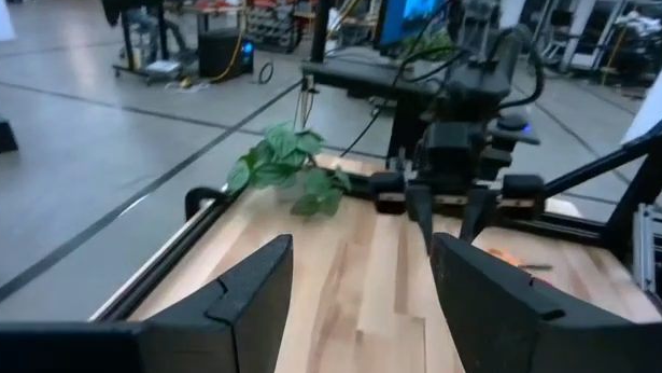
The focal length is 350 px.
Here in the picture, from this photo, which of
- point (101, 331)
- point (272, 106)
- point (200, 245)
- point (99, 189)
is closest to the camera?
point (101, 331)

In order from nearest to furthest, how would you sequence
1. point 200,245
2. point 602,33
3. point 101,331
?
point 101,331 → point 200,245 → point 602,33

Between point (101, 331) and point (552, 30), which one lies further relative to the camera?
point (552, 30)

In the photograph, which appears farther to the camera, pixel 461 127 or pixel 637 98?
pixel 637 98

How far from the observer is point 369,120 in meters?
3.618

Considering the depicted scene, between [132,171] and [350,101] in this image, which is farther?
[350,101]

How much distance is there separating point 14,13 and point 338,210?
7.156 metres

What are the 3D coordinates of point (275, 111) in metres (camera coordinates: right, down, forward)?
(-0.590, -0.788, 3.681)

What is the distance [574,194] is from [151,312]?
2.990 m

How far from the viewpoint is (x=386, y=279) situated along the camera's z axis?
52.6cm

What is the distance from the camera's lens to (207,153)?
267.3 centimetres

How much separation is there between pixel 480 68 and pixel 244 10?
16.642 ft

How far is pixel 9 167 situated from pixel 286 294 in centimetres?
293.5

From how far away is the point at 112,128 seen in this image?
9.415 feet

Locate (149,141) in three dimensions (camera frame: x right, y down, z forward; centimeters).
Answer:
(-144.0, -35.4, 274.9)

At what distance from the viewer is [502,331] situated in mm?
70

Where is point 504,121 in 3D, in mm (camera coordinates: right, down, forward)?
(535, -201, 1071)

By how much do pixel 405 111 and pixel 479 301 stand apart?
1.082 m

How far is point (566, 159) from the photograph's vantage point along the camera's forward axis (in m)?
3.117

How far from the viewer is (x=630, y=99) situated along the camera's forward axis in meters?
5.190

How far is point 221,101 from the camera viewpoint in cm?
377.8

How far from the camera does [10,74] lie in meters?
3.715

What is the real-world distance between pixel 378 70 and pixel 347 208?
67.0 cm
